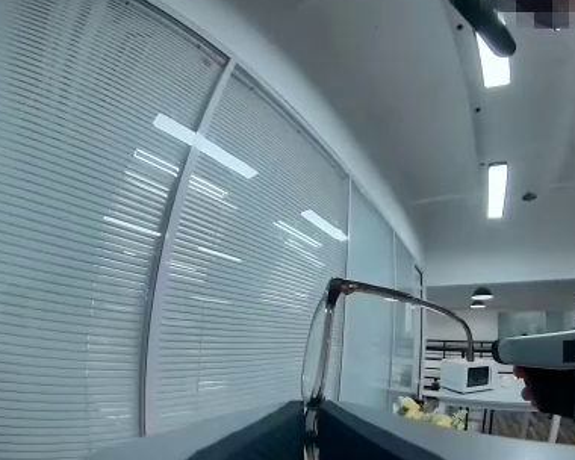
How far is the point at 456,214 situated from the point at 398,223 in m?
1.587

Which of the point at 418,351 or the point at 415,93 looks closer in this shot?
the point at 415,93

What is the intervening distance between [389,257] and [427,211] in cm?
177.8

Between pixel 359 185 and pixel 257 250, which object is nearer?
pixel 257 250

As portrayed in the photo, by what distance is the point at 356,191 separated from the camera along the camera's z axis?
5.916 ft

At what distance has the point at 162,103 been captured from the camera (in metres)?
0.756

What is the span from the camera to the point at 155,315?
0.572m

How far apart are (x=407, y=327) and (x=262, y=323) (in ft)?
7.759

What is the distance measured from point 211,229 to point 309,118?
1.012 metres

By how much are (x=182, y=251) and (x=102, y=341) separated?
34.7 centimetres

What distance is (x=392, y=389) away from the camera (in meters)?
1.808

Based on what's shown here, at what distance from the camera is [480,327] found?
397.2 centimetres

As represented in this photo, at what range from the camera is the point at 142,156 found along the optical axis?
67.6cm

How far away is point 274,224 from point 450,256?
3.747 meters

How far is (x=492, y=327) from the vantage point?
3807 mm

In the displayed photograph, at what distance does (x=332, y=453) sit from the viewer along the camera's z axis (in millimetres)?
64

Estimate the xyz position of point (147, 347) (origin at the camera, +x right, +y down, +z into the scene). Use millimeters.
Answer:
(-401, 304, 531)

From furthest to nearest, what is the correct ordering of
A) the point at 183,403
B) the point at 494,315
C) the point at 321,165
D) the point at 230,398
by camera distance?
1. the point at 494,315
2. the point at 321,165
3. the point at 230,398
4. the point at 183,403

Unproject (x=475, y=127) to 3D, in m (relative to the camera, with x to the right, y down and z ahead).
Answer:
(2.183, -1.371, 2.248)

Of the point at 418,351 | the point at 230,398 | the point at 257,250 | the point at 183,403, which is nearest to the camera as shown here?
the point at 183,403

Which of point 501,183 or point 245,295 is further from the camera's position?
point 501,183

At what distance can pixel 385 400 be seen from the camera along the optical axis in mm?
1615

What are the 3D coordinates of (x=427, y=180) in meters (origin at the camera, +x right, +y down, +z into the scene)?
(1.917, -0.769, 2.928)
